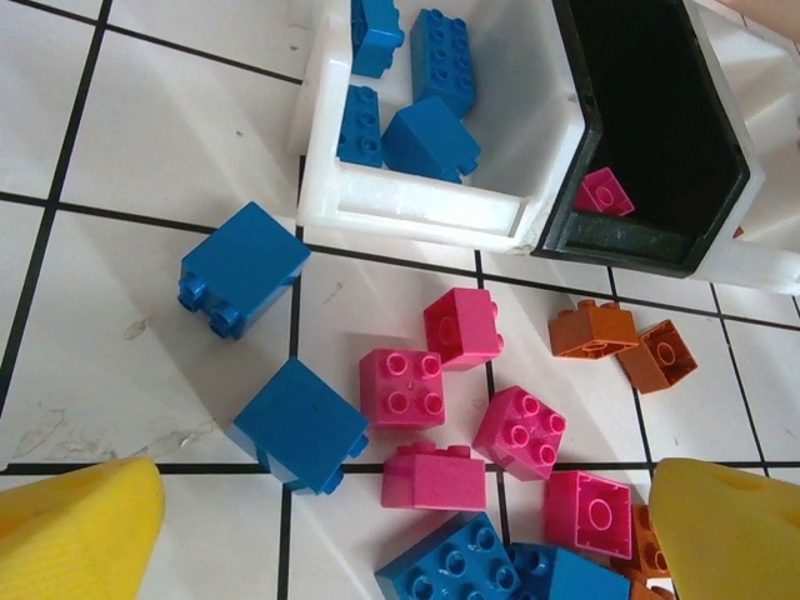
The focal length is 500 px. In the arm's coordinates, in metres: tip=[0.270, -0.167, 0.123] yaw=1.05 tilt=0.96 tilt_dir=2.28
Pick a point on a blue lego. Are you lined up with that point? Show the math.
Blue lego: pixel (459, 563)
Spot straight below the gripper: (274, 503)
Offset right in the picture ≈ 0.068 m
Offset up in the picture ≈ -0.021 m
Picture right, in the arm's axes = (cos(yaw), sin(yaw)) = (cos(1.05), sin(1.05)) = (0.498, 0.867)
Picture up, in the arm's axes = (-sin(yaw), cos(yaw)) = (-0.867, 0.498)
Move = offset right × picture right + offset up × picture up = 0.068 × (0.498, 0.867) + (-0.021) × (-0.867, 0.498) = (0.052, 0.048) m
New position = tip + move = (0.270, -0.167) + (0.052, 0.048) = (0.322, -0.119) m
Distance to move = √(0.052² + 0.048²) = 0.071 m
Lined up (within 0.02 m)? 0.071 ≥ 0.02, so no
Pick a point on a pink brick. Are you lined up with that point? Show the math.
Pink brick: pixel (520, 431)
Spot straight below the gripper: (274, 503)
Offset right in the picture ≈ 0.100 m
Offset up in the picture ≈ 0.030 m
Picture right, in the arm's axes = (cos(yaw), sin(yaw)) = (cos(1.05), sin(1.05)) = (0.498, 0.867)
Picture up, in the arm's axes = (-sin(yaw), cos(yaw)) = (-0.867, 0.498)
Move = offset right × picture right + offset up × picture up = 0.100 × (0.498, 0.867) + 0.030 × (-0.867, 0.498) = (0.024, 0.102) m
New position = tip + move = (0.270, -0.167) + (0.024, 0.102) = (0.294, -0.065) m
Distance to move = √(0.024² + 0.102²) = 0.105 m
Lined up (within 0.02 m)? 0.105 ≥ 0.02, so no
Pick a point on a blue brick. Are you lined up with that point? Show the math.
Blue brick: pixel (240, 269)
Spot straight below the gripper: (274, 503)
Offset right in the picture ≈ -0.027 m
Offset up in the picture ≈ 0.080 m
Picture right, in the arm's axes = (cos(yaw), sin(yaw)) = (cos(1.05), sin(1.05)) = (0.498, 0.867)
Picture up, in the arm's axes = (-sin(yaw), cos(yaw)) = (-0.867, 0.498)
Move = offset right × picture right + offset up × picture up = -0.027 × (0.498, 0.867) + 0.080 × (-0.867, 0.498) = (-0.083, 0.016) m
New position = tip + move = (0.270, -0.167) + (-0.083, 0.016) = (0.187, -0.151) m
Distance to move = √((-0.083)² + 0.016²) = 0.085 m
Lined up (within 0.02 m)? 0.085 ≥ 0.02, so no
